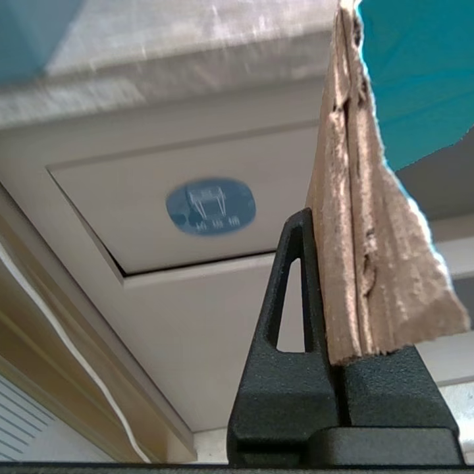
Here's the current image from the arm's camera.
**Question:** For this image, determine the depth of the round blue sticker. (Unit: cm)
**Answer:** around 50.0 centimeters

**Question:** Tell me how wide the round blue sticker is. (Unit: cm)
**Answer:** around 9.9 centimeters

